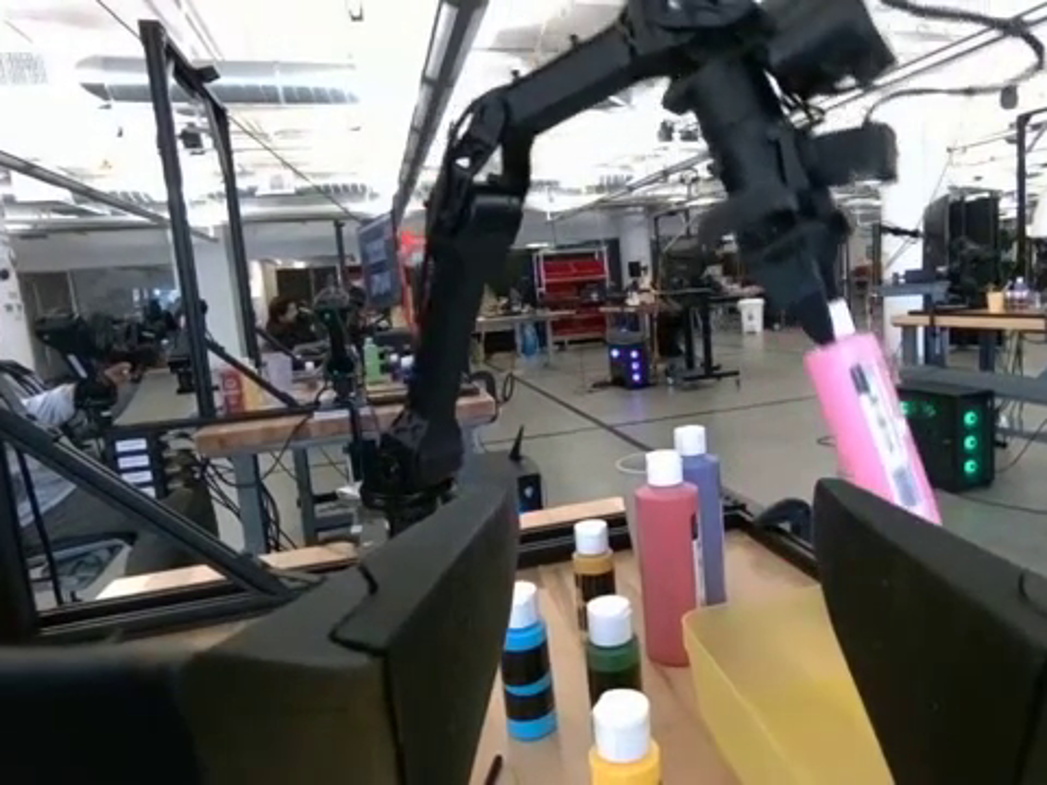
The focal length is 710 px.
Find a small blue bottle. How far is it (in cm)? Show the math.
Position in the image: (526, 672)
Endpoints: (519, 582), (532, 739)
Size in pixels = √((532 - 519)² + (739 - 582)²) = 158 px
Actual size ≈ 10.4 cm
Depth = focal length × actual size / size in pixels = 710 × 10.4 / 158 = 46.7 cm
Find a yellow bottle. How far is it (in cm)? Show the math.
Position in the image: (622, 755)
Endpoints: (594, 737), (651, 737)
Size in pixels = 651 - 594 = 57 px
Actual size ≈ 2.6 cm
Depth = focal length × actual size / size in pixels = 710 × 2.6 / 57 = 32.4 cm
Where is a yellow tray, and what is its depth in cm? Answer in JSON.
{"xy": [781, 711], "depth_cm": 47.6}
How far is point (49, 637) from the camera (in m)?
0.651
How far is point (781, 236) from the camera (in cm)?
45.1
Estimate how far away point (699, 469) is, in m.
0.576
